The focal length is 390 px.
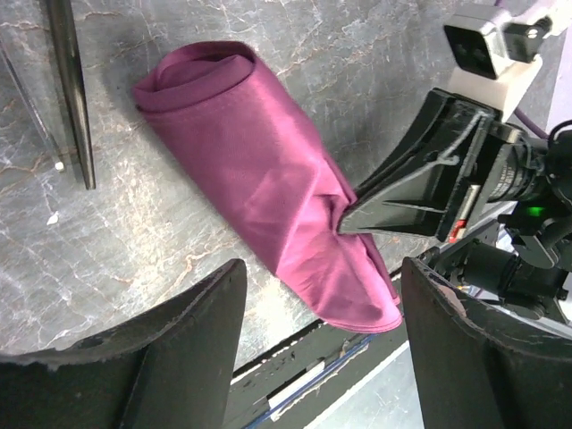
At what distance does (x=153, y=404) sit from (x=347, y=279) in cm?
21.9

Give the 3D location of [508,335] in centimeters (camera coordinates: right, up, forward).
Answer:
(4.3, -2.3, 7.0)

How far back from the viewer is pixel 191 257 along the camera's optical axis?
25.7 centimetres

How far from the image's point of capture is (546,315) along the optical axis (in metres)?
0.43

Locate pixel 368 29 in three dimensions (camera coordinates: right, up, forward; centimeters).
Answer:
(6.5, 14.5, 29.6)

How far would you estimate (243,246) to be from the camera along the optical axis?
280mm

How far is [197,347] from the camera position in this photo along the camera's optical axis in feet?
0.31

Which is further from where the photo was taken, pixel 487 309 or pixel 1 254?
pixel 1 254

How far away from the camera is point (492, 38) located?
0.748 feet

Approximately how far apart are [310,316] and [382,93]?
209mm

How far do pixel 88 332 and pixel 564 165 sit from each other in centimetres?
33.2

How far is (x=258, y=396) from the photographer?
1.108 ft

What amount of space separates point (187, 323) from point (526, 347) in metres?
0.07

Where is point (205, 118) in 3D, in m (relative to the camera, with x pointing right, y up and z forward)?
(-0.039, 0.047, 0.195)

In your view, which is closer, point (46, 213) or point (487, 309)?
point (487, 309)

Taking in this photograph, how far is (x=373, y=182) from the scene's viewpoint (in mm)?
268

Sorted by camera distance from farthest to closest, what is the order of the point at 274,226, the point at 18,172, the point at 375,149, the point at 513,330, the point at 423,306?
1. the point at 375,149
2. the point at 274,226
3. the point at 18,172
4. the point at 423,306
5. the point at 513,330

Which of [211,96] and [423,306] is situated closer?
[423,306]

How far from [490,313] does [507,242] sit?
0.62 m

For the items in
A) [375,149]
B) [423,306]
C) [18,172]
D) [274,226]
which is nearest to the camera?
[423,306]

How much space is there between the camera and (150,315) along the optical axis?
3.68 inches

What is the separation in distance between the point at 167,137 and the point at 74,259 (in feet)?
0.26

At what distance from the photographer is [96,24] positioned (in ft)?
0.61

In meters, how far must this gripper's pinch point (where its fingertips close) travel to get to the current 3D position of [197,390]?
0.07

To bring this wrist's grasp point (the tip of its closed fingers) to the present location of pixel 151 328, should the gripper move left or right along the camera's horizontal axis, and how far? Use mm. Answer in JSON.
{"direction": "left", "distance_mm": 42}

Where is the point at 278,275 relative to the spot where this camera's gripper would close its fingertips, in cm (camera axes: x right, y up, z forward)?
(-1.9, -2.4, 12.4)

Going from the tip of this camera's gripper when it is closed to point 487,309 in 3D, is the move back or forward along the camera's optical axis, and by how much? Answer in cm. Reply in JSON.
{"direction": "back", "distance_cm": 6.2}
